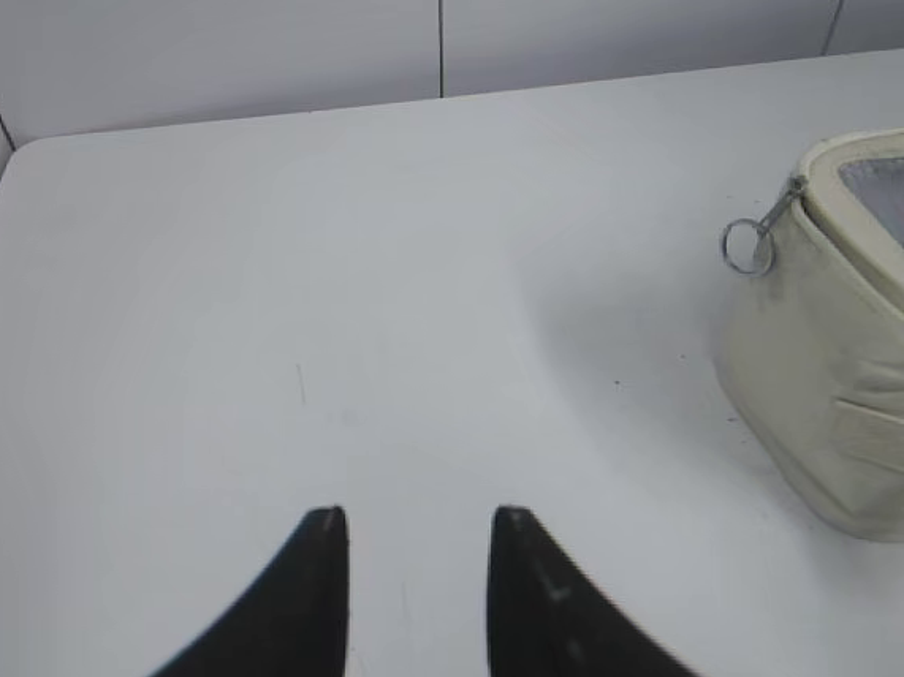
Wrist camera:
[INFO] side offset from the jaws to the bag at (x=811, y=356) (mm): right by 185
[INFO] the bag at (x=811, y=356) forward offset from fingertips along the gripper's pointing direction (mm): 236
